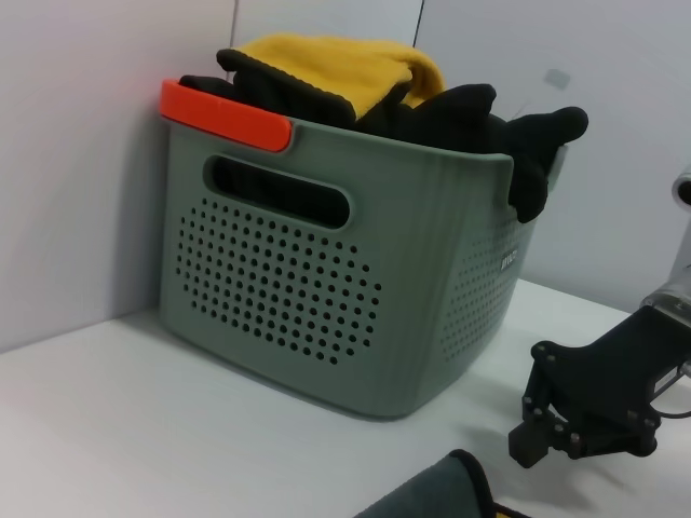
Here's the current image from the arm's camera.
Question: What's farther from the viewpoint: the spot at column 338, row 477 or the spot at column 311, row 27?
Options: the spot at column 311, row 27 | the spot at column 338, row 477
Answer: the spot at column 311, row 27

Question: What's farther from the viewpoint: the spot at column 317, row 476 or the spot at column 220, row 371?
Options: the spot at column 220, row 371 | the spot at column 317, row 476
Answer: the spot at column 220, row 371

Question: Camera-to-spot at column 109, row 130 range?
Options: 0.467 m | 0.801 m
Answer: 0.467 m

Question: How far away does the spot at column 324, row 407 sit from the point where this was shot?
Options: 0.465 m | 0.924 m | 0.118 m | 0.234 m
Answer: 0.465 m

